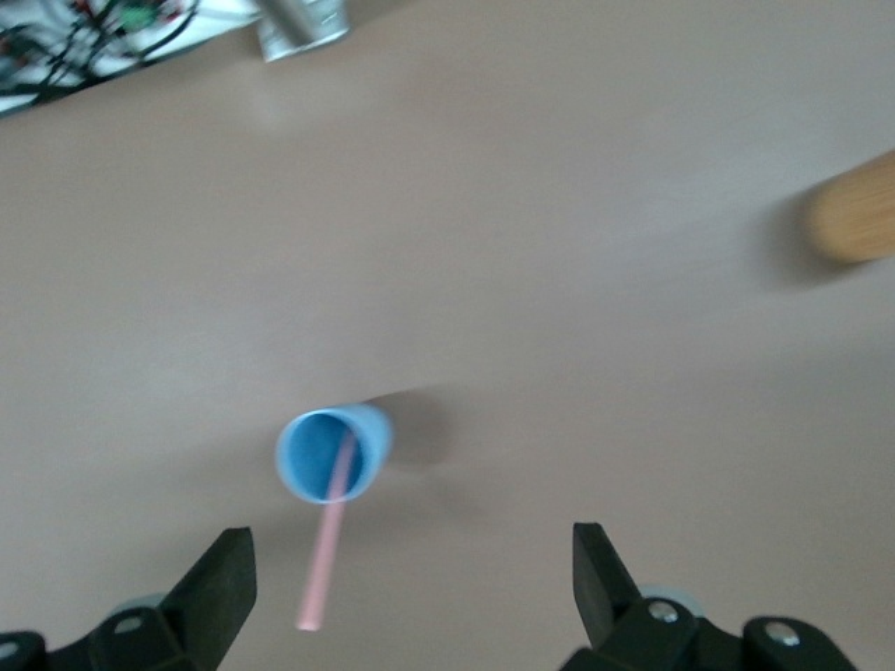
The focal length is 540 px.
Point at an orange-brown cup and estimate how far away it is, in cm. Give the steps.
Position in the image: (855, 220)
Endpoints: (851, 171), (851, 262)
Apparent span = 262 - 171 = 91 px
True span ≈ 7.5 cm
Depth = focal length * true span / apparent span = 540 * 7.5 / 91 = 44.5 cm
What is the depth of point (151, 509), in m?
0.577
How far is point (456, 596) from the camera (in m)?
0.533
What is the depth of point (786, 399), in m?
0.483
